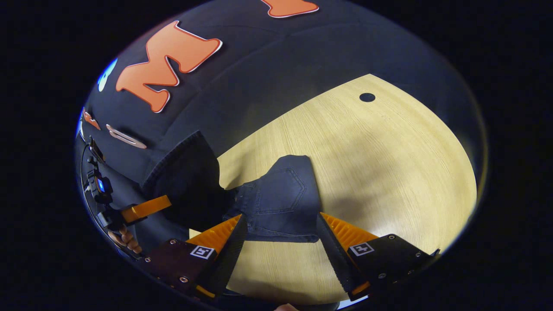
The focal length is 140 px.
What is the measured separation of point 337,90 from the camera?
42.6cm

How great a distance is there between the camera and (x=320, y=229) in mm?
122

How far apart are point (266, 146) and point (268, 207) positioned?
0.271 metres

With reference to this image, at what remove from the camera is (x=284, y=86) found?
1.320ft

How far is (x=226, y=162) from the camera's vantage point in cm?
62.5

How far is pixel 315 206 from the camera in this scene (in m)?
0.242

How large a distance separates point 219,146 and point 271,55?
503 millimetres

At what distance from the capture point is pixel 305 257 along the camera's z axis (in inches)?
8.93

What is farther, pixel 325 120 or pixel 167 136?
pixel 167 136

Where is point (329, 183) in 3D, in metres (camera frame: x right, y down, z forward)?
(0.116, 0.062, 0.289)

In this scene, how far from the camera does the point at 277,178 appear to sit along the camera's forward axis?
0.314m

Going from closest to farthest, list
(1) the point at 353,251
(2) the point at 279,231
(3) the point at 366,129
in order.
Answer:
(1) the point at 353,251
(2) the point at 279,231
(3) the point at 366,129

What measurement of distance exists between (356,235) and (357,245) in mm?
21

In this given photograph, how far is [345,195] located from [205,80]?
501mm

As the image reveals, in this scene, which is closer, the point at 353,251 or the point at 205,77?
the point at 353,251

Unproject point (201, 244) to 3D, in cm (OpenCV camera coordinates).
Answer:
(-5.9, 7.5, 7.4)

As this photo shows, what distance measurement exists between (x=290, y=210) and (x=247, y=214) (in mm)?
143

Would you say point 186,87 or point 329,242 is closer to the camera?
point 329,242

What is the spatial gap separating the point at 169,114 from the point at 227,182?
1.292 ft

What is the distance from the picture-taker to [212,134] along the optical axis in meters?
0.539

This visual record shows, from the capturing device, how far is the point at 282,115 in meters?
0.532

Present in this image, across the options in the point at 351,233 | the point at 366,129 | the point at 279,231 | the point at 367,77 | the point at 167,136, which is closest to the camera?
the point at 351,233

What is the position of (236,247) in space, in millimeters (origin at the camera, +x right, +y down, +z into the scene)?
(-37, 90, 95)
